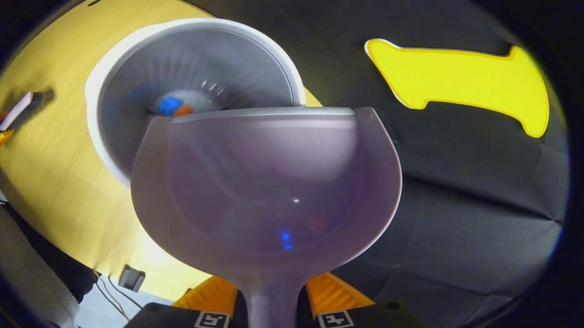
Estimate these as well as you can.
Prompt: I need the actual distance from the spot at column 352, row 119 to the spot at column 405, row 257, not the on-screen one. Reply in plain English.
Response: About 51.4 centimeters.

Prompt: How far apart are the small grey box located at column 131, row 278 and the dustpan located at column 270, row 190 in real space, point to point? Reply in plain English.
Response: I'd say 41.7 centimeters.

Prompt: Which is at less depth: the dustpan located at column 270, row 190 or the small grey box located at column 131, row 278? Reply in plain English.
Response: The dustpan is closer to the camera.

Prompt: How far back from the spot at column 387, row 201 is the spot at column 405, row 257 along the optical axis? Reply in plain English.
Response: Roughly 30.7 centimeters.

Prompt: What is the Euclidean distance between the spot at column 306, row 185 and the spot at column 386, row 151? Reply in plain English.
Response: I get 7.7 centimeters.

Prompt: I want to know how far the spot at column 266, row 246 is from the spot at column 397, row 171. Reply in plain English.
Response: approx 12.4 centimeters

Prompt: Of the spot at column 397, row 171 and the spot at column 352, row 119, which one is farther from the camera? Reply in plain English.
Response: The farther one is the spot at column 352, row 119.

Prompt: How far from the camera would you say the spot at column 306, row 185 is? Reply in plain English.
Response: About 17.5 centimeters.

